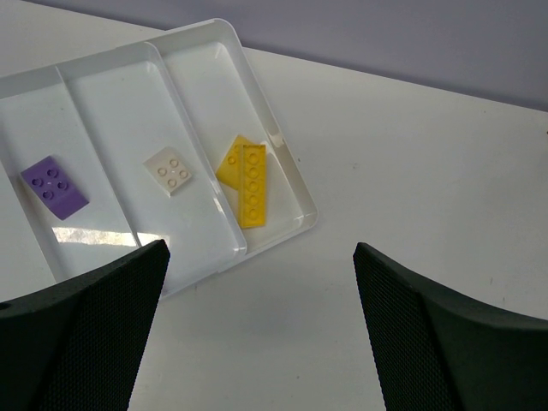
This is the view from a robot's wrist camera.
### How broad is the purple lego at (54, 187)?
3.4 cm

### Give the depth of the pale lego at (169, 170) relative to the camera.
36.9 cm

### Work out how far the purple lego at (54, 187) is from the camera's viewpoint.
33.6 cm

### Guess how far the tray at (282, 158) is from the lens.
41.7 cm

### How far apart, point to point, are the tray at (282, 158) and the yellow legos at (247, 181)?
6.1 cm

